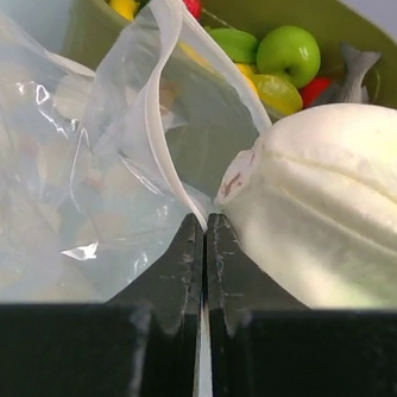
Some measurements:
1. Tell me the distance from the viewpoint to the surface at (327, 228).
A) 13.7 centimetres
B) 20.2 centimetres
A) 13.7 centimetres
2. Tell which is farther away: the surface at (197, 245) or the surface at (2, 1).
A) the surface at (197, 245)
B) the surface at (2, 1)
B) the surface at (2, 1)
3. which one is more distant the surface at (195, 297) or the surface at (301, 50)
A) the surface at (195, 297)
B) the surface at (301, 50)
B) the surface at (301, 50)
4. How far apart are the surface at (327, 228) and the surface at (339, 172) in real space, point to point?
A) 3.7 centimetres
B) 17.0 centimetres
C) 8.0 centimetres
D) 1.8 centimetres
D) 1.8 centimetres
